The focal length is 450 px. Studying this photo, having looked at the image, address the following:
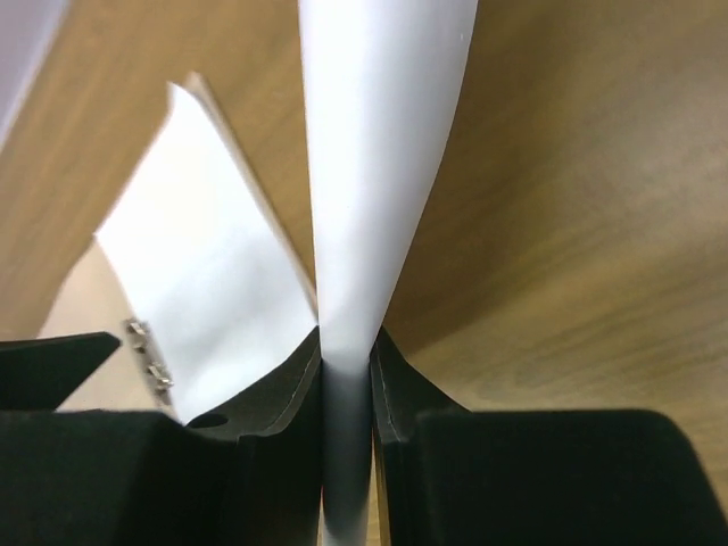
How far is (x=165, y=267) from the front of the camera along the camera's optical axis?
404 mm

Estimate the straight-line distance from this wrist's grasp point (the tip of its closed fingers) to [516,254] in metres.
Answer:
0.12

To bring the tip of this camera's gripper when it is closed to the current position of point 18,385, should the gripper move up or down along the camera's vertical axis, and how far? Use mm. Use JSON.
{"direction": "down", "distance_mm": 45}

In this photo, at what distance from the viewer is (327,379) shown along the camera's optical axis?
0.12 metres

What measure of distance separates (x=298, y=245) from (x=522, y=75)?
173mm

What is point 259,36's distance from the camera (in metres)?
0.31

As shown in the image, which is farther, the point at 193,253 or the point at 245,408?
the point at 193,253

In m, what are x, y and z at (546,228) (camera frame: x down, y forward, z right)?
(-0.023, 0.216, 0.087)

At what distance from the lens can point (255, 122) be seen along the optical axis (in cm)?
32.3

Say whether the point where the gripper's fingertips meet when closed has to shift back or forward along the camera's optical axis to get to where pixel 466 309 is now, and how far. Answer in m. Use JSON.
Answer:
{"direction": "forward", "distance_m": 0.094}

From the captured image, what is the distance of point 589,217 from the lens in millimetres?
204

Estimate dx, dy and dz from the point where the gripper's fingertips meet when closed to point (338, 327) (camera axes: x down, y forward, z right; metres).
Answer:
(-0.006, -0.027, -0.002)

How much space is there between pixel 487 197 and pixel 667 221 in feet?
0.26

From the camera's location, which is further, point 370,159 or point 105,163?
point 105,163

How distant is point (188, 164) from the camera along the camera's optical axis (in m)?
0.37

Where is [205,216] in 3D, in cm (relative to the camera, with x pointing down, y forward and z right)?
(-4.8, 36.5, -13.2)

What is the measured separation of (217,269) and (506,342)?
0.24 m

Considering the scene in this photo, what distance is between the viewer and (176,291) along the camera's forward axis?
0.40 metres

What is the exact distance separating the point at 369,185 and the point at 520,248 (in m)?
0.12

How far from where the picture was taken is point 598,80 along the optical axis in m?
0.20

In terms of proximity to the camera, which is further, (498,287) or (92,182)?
(92,182)

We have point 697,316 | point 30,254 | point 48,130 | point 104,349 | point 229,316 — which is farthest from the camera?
point 30,254

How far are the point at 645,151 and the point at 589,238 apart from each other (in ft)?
0.14

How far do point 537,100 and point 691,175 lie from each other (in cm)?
7.4

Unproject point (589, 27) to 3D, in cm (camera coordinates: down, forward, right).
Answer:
(-11.1, 19.7, 9.9)

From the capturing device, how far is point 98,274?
0.48m

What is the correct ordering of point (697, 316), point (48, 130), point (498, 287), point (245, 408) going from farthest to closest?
point (48, 130) → point (498, 287) → point (697, 316) → point (245, 408)
